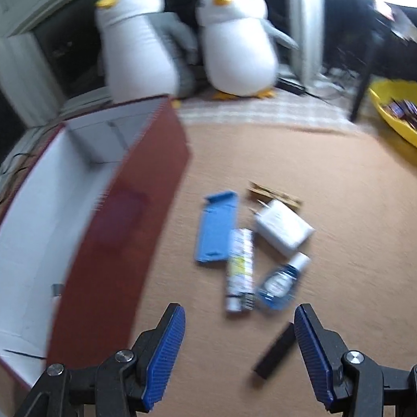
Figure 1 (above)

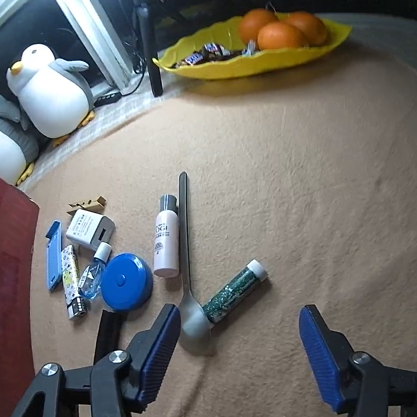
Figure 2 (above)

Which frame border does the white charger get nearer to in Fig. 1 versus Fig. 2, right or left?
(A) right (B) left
(A)
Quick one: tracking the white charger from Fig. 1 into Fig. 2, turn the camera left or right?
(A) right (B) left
(B)
